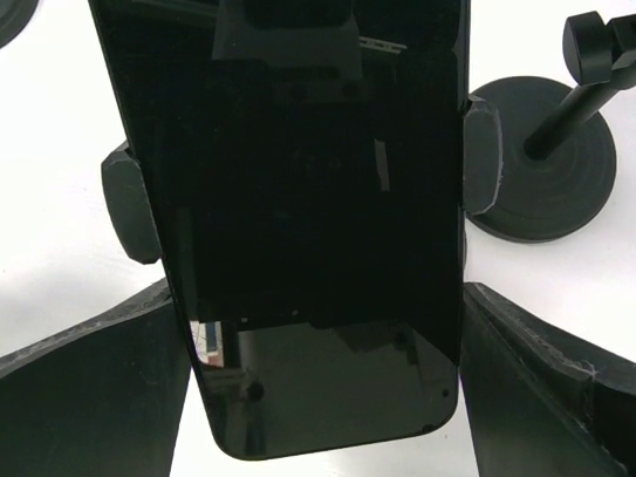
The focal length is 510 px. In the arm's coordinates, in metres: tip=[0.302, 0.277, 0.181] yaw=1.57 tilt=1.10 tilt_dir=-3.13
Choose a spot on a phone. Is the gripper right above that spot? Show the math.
Phone: pixel (299, 162)
Where the gripper would land: (326, 291)
Offset right in the picture ≈ -0.004 m
Offset up in the picture ≈ 0.023 m
Picture right, in the arm's axes = (cos(yaw), sin(yaw)) = (cos(1.57), sin(1.57)) = (0.001, 1.000)
Picture up, in the arm's axes = (-sin(yaw), cos(yaw)) = (-1.000, 0.001)
Move = offset right × picture right + offset up × picture up = -0.004 × (0.001, 1.000) + 0.023 × (-1.000, 0.001) = (-0.023, -0.004) m
New position = tip + move = (0.302, 0.277) + (-0.023, -0.004) = (0.279, 0.273) m
Length of the move = √((-0.023)² + (-0.004)²) = 0.023 m
Lined up (within 0.02 m)? 0.023 ≥ 0.02, so no
